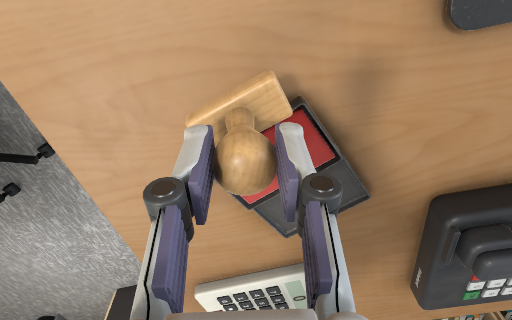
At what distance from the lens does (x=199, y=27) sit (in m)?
0.20

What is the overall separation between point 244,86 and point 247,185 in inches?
2.75

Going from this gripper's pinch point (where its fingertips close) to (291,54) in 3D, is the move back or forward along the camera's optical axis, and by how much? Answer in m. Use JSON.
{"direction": "forward", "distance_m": 0.081}

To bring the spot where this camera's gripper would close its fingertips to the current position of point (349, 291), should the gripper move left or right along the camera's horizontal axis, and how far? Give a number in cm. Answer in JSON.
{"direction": "right", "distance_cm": 3.1}

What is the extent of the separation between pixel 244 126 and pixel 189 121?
4.3 cm

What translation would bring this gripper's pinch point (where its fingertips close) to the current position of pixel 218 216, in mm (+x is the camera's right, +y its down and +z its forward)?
(-37, 64, 187)

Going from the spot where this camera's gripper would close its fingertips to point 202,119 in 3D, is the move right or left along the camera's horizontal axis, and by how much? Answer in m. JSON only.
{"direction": "left", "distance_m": 0.027}

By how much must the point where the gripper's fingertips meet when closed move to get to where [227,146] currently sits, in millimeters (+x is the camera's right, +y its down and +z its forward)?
(-7, -6, -10)

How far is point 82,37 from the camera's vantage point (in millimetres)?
205

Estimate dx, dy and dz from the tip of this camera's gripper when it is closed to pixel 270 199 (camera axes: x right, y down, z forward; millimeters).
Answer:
(21, 42, 169)

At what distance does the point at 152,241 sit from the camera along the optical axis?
85 mm

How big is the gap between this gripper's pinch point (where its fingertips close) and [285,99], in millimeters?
55

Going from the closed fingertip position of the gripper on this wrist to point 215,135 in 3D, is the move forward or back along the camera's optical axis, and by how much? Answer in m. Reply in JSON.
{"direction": "forward", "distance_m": 0.042}

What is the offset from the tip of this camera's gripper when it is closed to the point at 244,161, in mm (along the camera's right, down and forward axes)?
(0, 0, -13)

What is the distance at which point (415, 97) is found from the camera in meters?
0.24

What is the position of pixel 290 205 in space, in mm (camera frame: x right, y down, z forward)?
(14, 18, 114)

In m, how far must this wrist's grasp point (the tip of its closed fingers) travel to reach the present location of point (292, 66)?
0.12

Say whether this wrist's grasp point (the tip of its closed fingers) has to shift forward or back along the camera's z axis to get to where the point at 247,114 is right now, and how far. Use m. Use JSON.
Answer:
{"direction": "forward", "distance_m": 0.029}

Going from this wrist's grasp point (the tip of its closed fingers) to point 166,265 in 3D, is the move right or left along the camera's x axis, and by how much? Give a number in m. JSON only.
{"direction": "left", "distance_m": 0.019}
